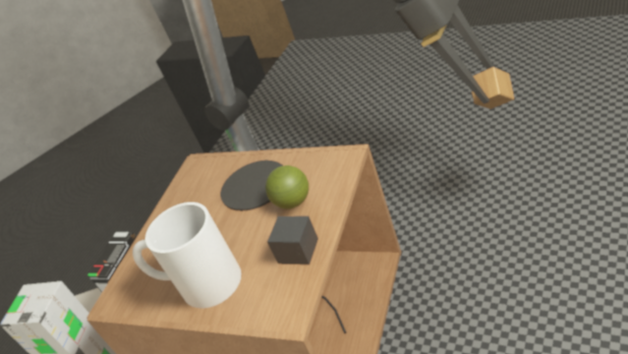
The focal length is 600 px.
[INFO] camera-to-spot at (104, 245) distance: 273.9 centimeters
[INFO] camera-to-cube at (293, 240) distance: 68.5 centimeters
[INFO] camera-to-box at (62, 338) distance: 85.6 centimeters
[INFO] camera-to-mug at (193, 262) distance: 65.6 centimeters
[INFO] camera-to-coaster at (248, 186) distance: 84.8 centimeters
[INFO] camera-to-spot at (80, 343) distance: 89.0 centimeters
